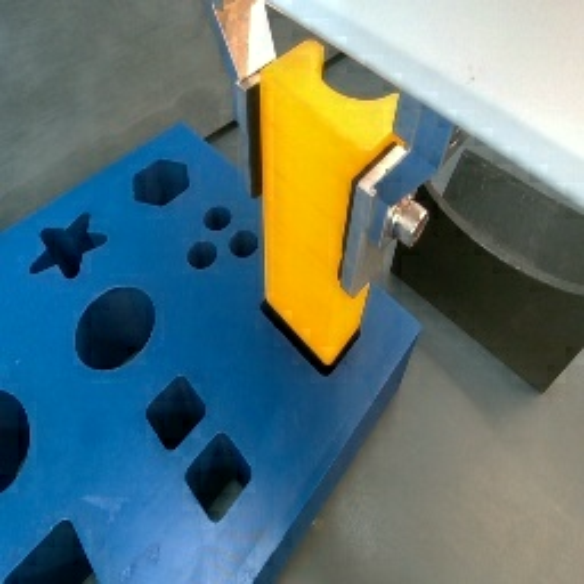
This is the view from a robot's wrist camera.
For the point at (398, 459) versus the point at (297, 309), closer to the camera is the point at (297, 309).
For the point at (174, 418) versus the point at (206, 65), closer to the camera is the point at (174, 418).
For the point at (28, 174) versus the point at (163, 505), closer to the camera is the point at (163, 505).
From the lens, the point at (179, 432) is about 8 inches away.
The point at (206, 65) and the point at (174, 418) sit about 11 inches from each other.
